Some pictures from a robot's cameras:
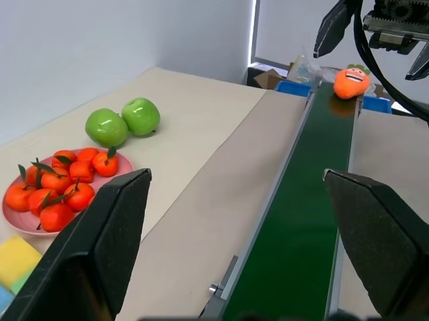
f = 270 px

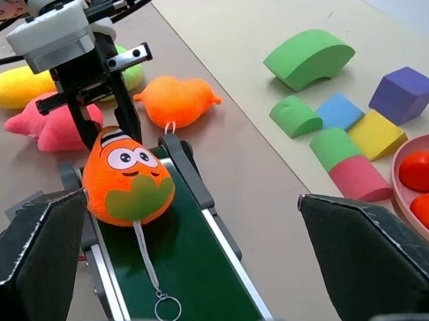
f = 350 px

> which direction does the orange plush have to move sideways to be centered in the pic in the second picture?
right
